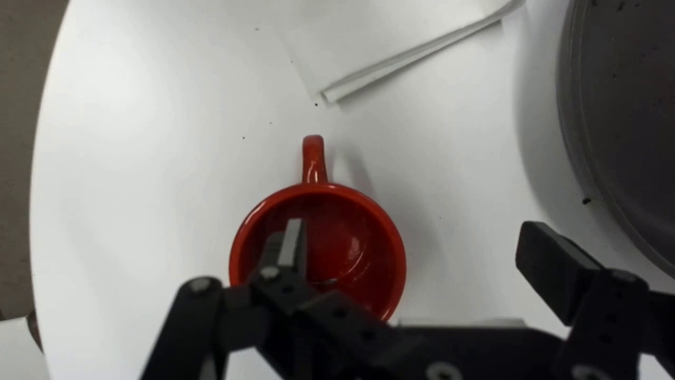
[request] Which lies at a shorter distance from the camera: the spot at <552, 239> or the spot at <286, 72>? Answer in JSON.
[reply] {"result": "spot at <552, 239>"}
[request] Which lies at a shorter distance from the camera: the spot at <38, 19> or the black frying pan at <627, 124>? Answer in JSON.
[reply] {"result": "black frying pan at <627, 124>"}
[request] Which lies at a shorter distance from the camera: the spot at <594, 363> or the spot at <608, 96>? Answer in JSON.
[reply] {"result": "spot at <594, 363>"}
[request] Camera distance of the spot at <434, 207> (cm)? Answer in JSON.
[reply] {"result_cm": 27.6}
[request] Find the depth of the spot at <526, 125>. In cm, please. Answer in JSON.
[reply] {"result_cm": 27.1}
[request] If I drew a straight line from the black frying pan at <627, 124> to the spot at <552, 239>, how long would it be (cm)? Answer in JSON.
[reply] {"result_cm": 19.3}
